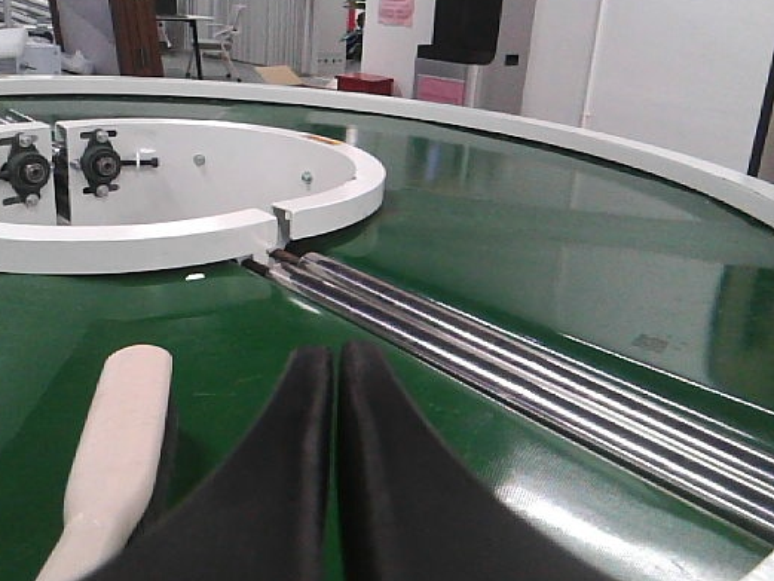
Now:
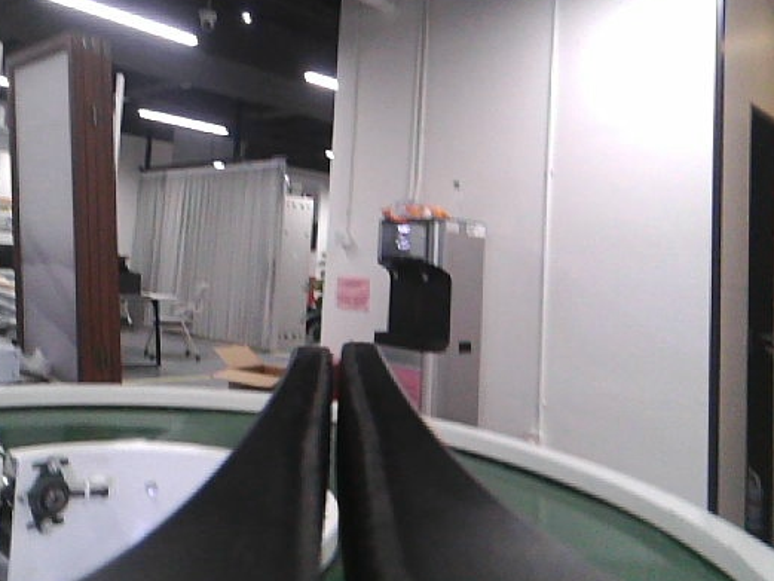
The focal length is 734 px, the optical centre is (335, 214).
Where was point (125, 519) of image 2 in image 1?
[178, 188]
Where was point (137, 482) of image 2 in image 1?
[185, 154]
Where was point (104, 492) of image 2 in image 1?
[154, 163]
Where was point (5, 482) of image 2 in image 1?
[56, 150]
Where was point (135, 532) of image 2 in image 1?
[189, 201]
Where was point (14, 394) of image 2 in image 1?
[56, 81]
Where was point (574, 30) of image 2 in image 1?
out of view
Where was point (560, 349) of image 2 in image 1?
[613, 60]
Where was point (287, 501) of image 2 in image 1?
on the gripper
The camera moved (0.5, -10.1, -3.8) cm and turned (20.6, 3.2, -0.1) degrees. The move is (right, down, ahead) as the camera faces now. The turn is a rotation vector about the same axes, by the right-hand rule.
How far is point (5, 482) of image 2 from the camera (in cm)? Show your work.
In image 1: (56, 150)
Lens distortion: small
With the camera's turn undone = (56, 150) rotated by (-20.6, -3.2, 0.1) degrees = (-3, 420)
Shift in y = 420 - 482 = -62 px
Pixels from centre = 420 - 214 = 206 px
Depth = (focal length * move down - pixels from centre * move ahead) / shift = (734 * (-10.1) - 206 * (-3.8)) / (-62) = (-7413.4 - (-782.8)) / (-62) = -6630.6 / (-62) = 106.9 cm
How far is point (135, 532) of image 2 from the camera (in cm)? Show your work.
In image 1: (189, 201)
Lens distortion: small
With the camera's turn undone = (189, 201) rotated by (-20.6, -3.2, 0.1) degrees = (135, 477)
Shift in y = 477 - 532 = -55 px
Pixels from centre = 477 - 214 = 263 px
Depth = (focal length * move down - pixels from centre * move ahead) / shift = (734 * (-10.1) - 263 * (-3.8)) / (-55) = (-7413.4 - (-999.4)) / (-55) = -6414 / (-55) = 116.6 cm
